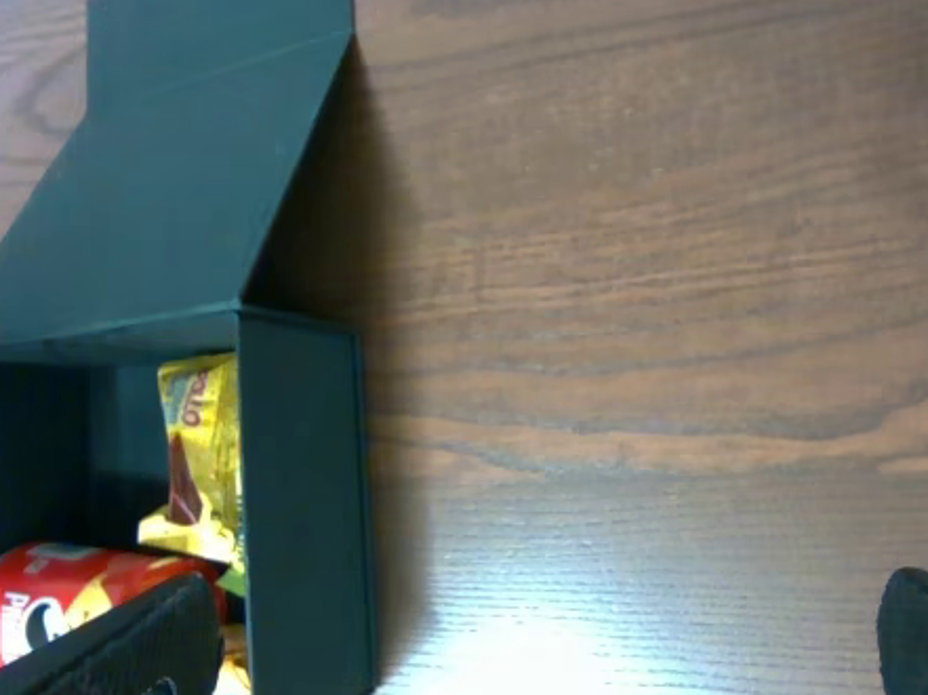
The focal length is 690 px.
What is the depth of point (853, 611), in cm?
26.4
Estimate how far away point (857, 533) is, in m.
0.27
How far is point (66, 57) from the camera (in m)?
0.44
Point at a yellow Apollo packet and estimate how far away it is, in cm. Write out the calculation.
Pixel: (196, 525)
Edges: (185, 360), (192, 552)
Span in the image = √((192 - 185)² + (552 - 360)²) = 192 px
True span ≈ 9.7 cm
Distance from the camera = focal length × true span / span in the image = 690 × 9.7 / 192 = 34.9 cm
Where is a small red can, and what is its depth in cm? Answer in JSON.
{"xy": [51, 584], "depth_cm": 32.4}
